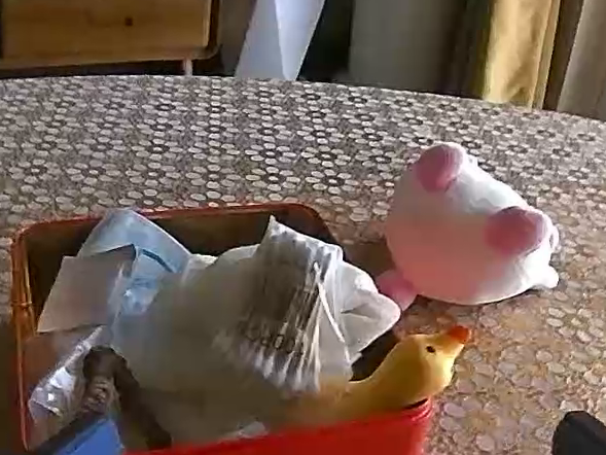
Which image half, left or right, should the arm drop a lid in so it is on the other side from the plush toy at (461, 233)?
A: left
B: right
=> A
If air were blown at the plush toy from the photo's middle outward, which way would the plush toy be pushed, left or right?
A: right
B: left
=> A
